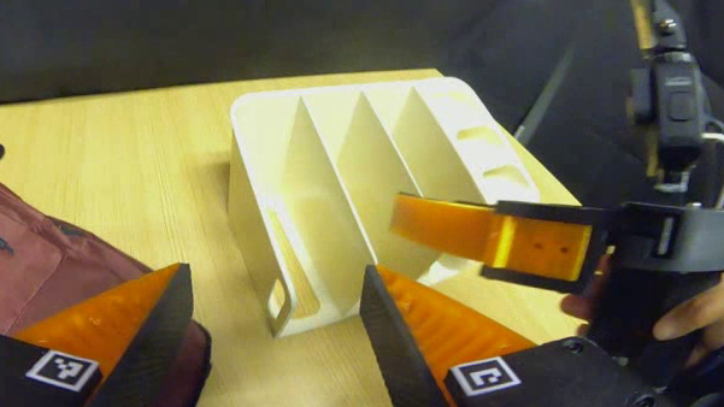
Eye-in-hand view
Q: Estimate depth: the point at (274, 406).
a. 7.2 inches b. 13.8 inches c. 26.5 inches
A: b.
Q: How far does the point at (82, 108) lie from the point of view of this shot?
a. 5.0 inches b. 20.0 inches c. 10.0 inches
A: b.
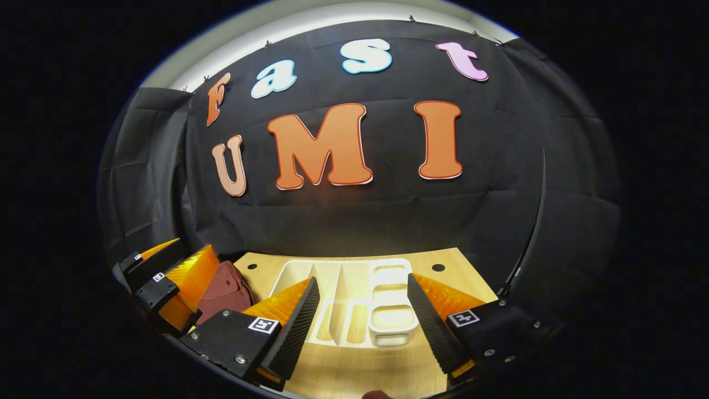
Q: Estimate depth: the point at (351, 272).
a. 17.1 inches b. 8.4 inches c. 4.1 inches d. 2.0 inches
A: a.
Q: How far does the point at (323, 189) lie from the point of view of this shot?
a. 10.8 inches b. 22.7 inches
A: b.
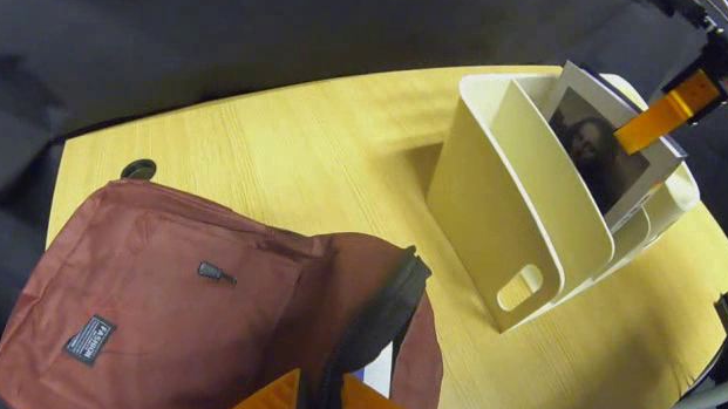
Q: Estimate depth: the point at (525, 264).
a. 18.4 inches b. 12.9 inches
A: b.
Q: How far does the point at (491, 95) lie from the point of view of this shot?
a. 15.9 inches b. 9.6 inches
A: a.
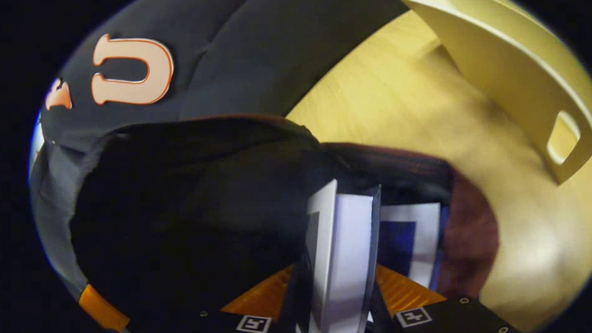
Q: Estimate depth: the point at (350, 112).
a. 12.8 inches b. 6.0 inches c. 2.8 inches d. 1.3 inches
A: a.
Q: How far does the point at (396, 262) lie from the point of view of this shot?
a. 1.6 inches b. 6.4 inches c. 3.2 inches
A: b.
